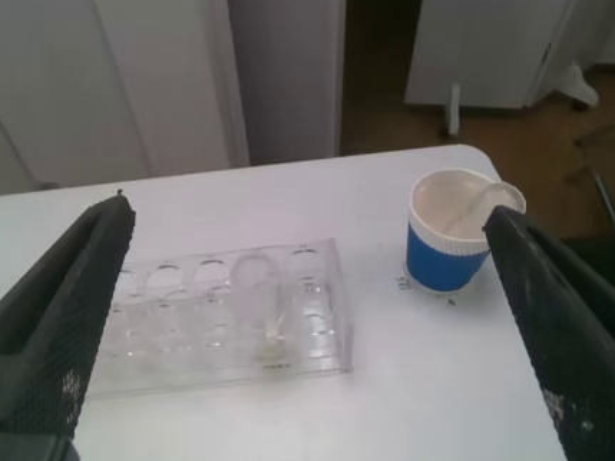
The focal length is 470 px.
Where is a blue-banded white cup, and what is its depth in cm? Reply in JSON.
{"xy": [453, 202], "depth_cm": 36.7}
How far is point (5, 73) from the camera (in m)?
1.244
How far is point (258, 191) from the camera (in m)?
0.501
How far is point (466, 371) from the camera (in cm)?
36.1
